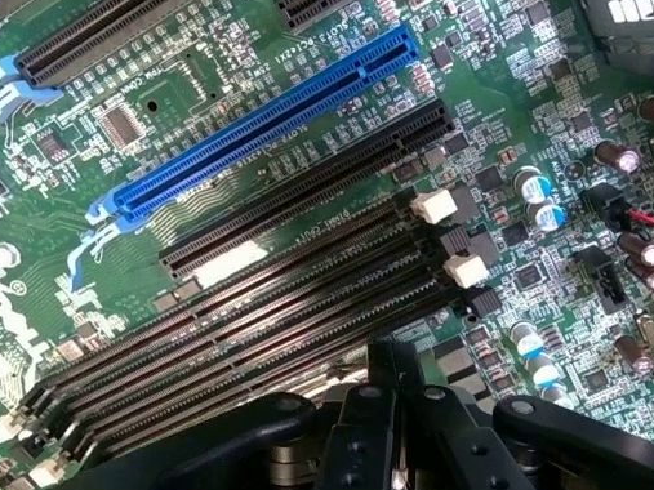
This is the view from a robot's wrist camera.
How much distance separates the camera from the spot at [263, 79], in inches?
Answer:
5.3 inches
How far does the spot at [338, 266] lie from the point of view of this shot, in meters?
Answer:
0.152 meters
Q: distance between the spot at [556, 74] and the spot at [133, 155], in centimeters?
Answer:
11.8 centimeters
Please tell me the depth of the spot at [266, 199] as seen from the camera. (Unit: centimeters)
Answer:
14.1 centimeters
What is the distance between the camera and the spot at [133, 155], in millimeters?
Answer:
145 millimeters
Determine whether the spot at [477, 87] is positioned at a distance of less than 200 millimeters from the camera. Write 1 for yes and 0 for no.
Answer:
1
